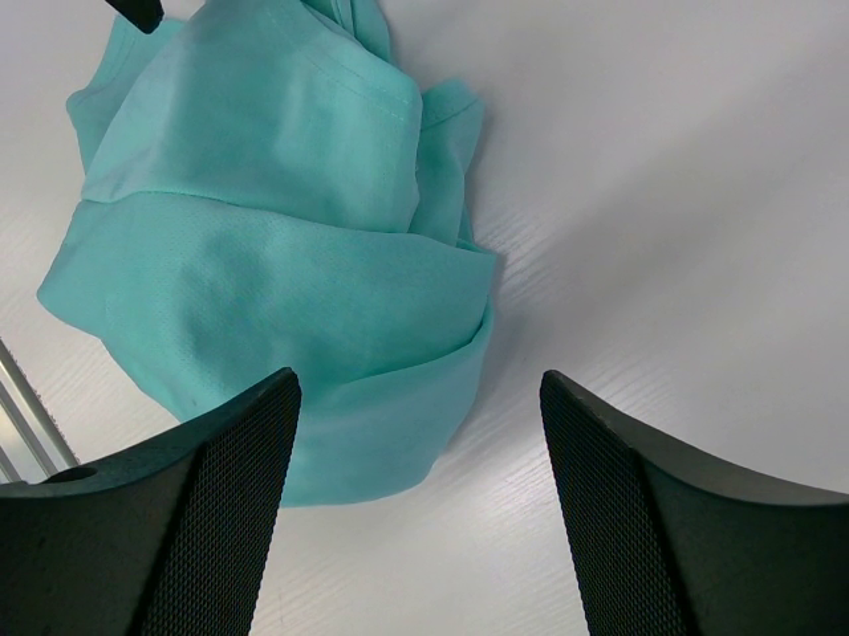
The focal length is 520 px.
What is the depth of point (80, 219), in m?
0.216
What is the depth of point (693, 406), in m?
0.240
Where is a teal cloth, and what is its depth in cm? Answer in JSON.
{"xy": [269, 221], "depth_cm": 18.2}
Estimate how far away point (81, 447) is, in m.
0.327
